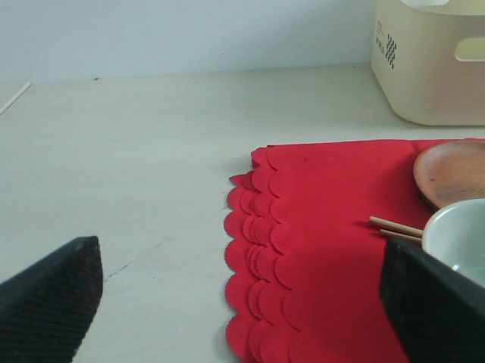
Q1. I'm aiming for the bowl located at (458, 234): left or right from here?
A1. That's right.

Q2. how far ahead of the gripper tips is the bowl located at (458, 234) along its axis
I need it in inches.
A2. Roughly 5.1 in ahead of the tips.

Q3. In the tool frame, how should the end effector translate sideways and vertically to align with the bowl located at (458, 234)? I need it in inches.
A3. Shift 5.9 in to the right and 2.6 in down.

